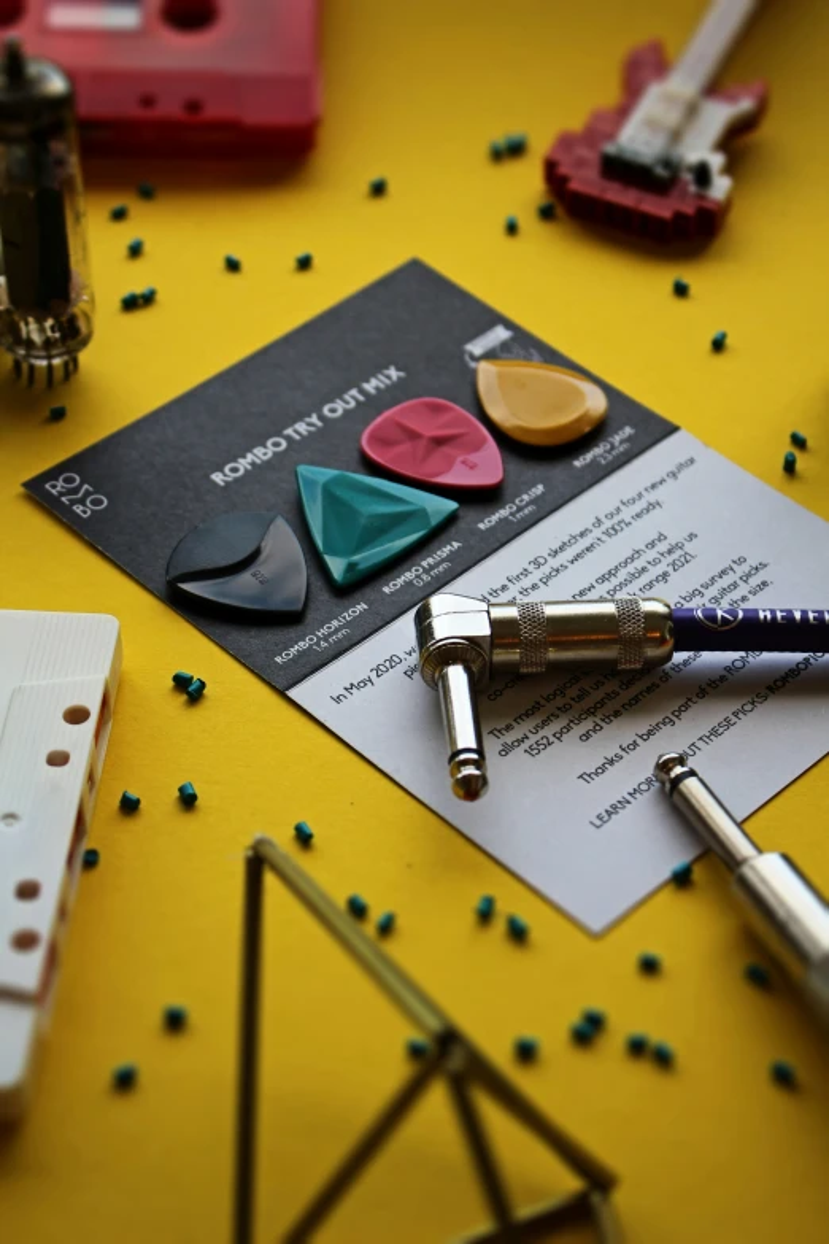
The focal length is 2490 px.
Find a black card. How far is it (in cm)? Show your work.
Pixel: (326, 428)
Edge pixels: (69, 523), (616, 390)
Span in pixels = √((616 - 69)² + (523 - 390)²) = 563 px
Actual span ≈ 11.4 cm
Depth = focal length · actual span / span in pixels = 2490 · 11.4 / 563 = 50.4 cm
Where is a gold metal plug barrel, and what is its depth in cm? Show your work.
Pixel: (580, 634)
Edge pixels: (493, 637), (672, 631)
Span in pixels = √((672 - 493)² + (637 - 631)²) = 179 px
Actual span ≈ 3.3 cm
Depth = focal length · actual span / span in pixels = 2490 · 3.3 / 179 = 45.9 cm
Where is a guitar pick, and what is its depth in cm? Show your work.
Pixel: (366, 520)
Edge pixels: (305, 515), (440, 525)
Span in pixels = √((440 - 305)² + (525 - 515)²) = 135 px
Actual span ≈ 2.7 cm
Depth = focal length · actual span / span in pixels = 2490 · 2.7 / 135 = 49.8 cm
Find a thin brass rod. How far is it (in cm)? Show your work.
Pixel: (354, 941)
Edge pixels: (256, 839), (443, 1031)
Span in pixels = √((443 - 256)² + (1031 - 839)²) = 268 px
Actual span ≈ 4.0 cm
Depth = focal length · actual span / span in pixels = 2490 · 4.0 / 268 = 37.2 cm
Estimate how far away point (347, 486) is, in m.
0.492
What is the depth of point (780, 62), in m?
0.587
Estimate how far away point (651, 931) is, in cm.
43.3
